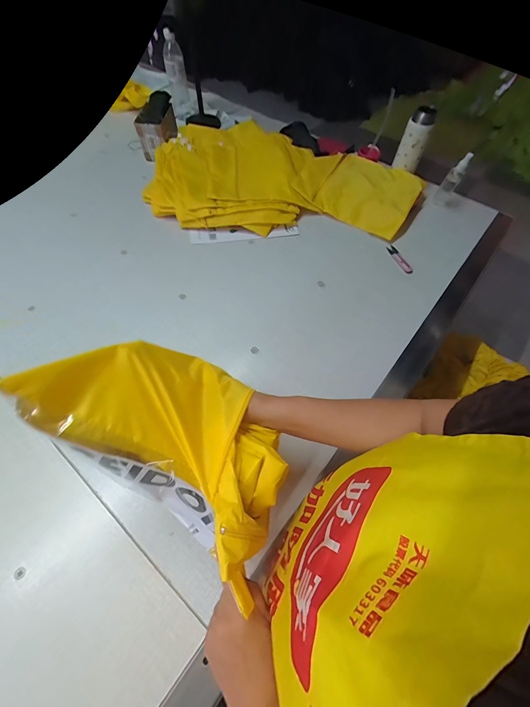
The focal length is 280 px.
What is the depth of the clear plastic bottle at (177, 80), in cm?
99.2
